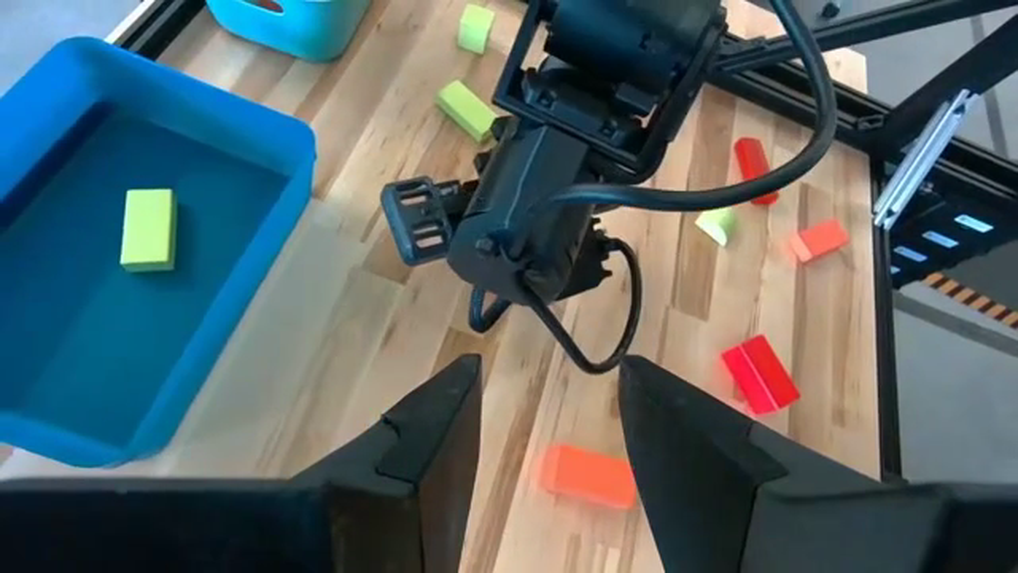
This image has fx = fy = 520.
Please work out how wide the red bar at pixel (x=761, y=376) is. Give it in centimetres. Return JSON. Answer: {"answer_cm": 3.8}
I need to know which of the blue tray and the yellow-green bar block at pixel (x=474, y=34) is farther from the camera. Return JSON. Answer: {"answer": "yellow-green bar block"}
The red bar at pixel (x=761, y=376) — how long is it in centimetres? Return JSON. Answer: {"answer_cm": 5.9}
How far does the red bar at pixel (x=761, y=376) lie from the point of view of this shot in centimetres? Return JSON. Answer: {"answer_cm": 43.0}
